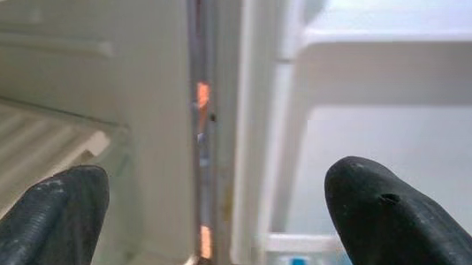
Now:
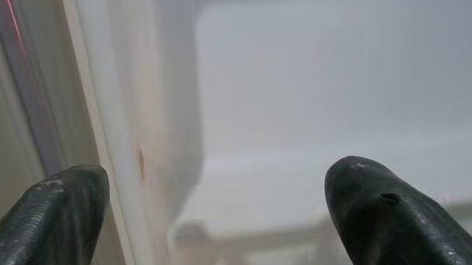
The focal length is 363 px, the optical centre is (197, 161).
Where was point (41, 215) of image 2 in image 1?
on the gripper
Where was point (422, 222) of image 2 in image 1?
on the gripper
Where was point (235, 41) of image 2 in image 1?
out of view
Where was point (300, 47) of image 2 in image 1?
out of view
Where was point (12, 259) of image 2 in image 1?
on the gripper
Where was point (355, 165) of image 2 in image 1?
on the gripper
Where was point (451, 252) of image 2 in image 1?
on the gripper
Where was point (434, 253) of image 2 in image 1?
on the gripper
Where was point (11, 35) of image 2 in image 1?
out of view
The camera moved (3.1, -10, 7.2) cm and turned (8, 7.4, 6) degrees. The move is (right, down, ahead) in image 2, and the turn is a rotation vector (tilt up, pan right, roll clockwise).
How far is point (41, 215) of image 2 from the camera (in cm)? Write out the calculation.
Same point in image 1: it moves with the camera, so can't triangulate
Depth ≈ 6.7 cm
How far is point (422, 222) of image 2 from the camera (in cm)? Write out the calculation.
Same point in image 1: it moves with the camera, so can't triangulate
Depth ≈ 6.4 cm
